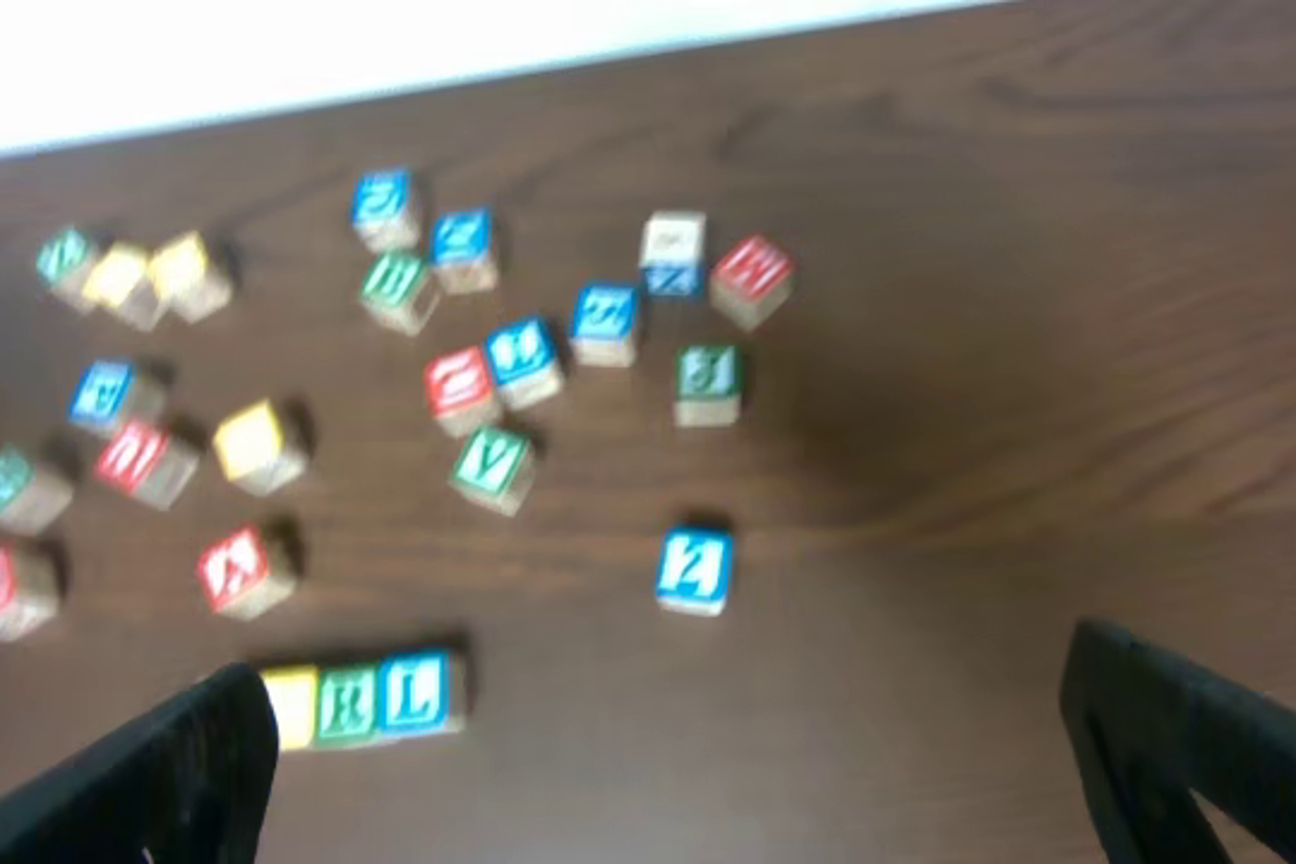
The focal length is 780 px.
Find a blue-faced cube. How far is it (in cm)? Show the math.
Pixel: (519, 349)
Endpoints: (510, 324), (536, 401)
Apparent size = √((536 - 510)² + (401 - 324)²) = 81 px
Actual size ≈ 4.3 cm
Depth = focal length × actual size / apparent size = 780 × 4.3 / 81 = 41.4 cm
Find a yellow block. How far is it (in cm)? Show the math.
Pixel: (291, 682)
Endpoints: (288, 667), (300, 748)
Apparent size = √((300 - 288)² + (748 - 667)²) = 82 px
Actual size ≈ 3.6 cm
Depth = focal length × actual size / apparent size = 780 × 3.6 / 82 = 34.2 cm
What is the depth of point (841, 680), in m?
0.356
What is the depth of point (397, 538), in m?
0.407
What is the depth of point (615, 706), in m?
0.362
